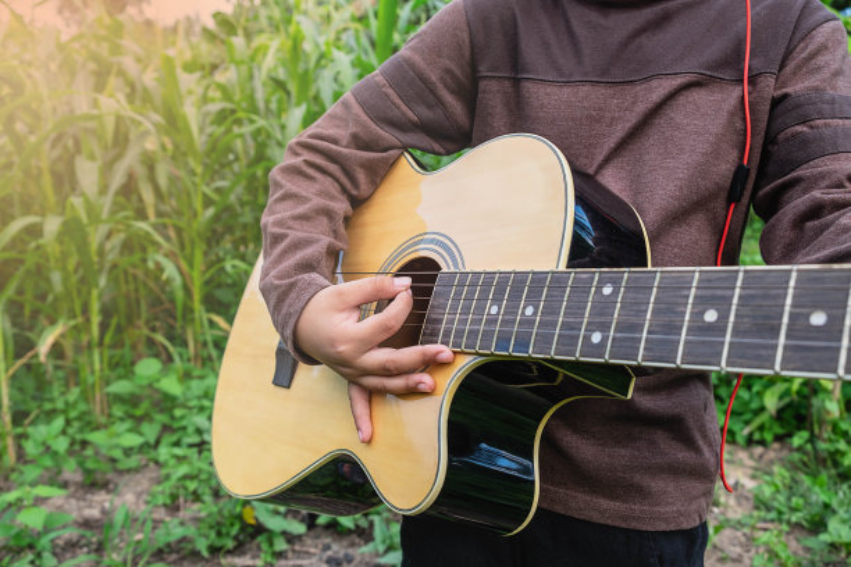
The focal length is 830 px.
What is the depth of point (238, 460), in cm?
73.1
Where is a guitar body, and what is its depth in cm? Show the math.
Location: (472, 393)
Endpoints: (284, 502), (588, 181)
Apparent size = sqrt((588 - 284)^2 + (502 - 181)^2) = 442 px
True size: about 31.0 cm
Depth = focal length * true size / apparent size = 830 * 31.0 / 442 = 58.2 cm
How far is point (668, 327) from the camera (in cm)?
43.1
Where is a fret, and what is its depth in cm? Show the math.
Location: (784, 318)
Endpoints: (775, 373), (794, 266)
Apparent size = sqrt((794 - 775)^2 + (373 - 266)^2) = 109 px
True size: about 5.2 cm
Depth = focal length * true size / apparent size = 830 * 5.2 / 109 = 39.6 cm
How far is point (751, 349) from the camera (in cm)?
40.1
